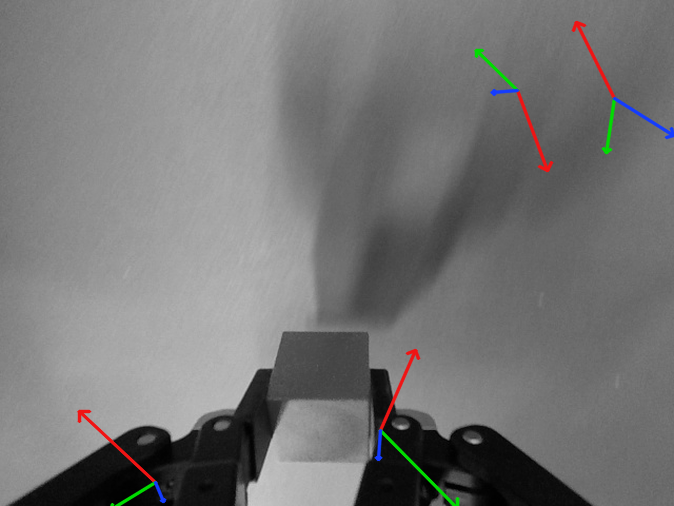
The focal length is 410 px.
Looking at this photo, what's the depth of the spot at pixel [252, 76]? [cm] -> 13.9cm
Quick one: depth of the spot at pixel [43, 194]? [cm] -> 17.0cm
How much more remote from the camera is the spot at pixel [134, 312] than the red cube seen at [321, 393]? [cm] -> 6.9cm
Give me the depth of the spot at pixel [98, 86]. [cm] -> 14.6cm
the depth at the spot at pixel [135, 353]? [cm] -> 21.3cm
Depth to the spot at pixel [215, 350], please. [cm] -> 20.6cm
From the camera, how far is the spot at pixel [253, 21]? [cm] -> 13.1cm
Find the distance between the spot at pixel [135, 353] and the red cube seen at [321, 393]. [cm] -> 13.2cm
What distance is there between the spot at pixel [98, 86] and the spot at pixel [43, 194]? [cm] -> 5.7cm
